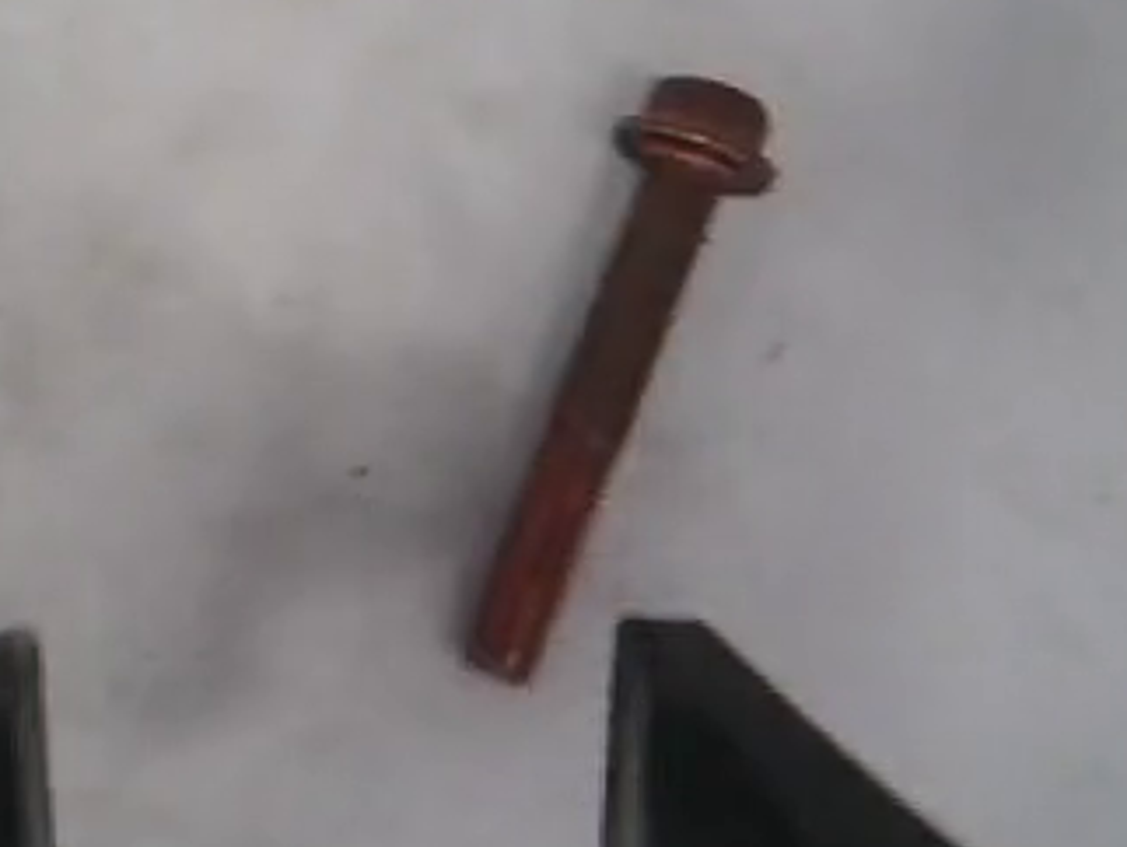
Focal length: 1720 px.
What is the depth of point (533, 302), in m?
0.19
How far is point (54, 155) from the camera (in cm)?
18.3
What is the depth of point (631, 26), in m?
0.20
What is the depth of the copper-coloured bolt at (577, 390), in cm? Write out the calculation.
Real size ≈ 6.2 cm
Edge pixels: (476, 597), (728, 85)
Size in pixels = √((728 - 476)² + (597 - 85)²) = 571 px
Depth = focal length · real size / size in pixels = 1720 · 6.2 / 571 = 18.7 cm
